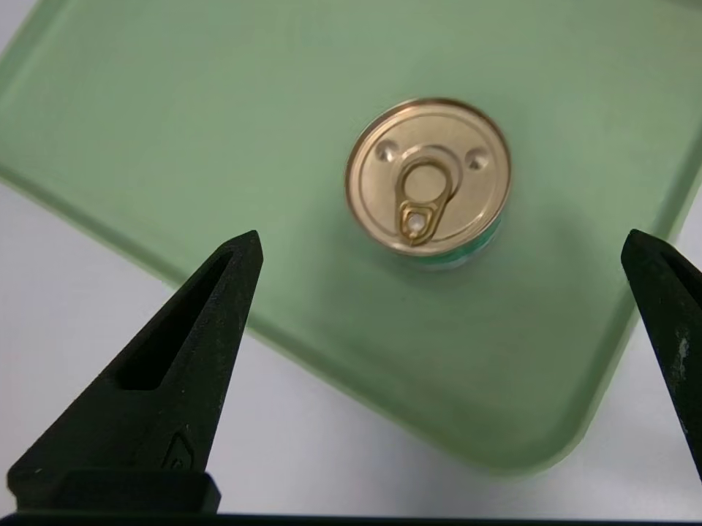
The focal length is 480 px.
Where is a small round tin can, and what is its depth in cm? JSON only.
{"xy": [426, 181], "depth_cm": 18.6}
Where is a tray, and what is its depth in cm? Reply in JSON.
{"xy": [170, 115], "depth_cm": 26.3}
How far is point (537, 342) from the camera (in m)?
0.197
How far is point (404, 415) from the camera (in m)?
0.201
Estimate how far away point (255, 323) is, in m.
0.224
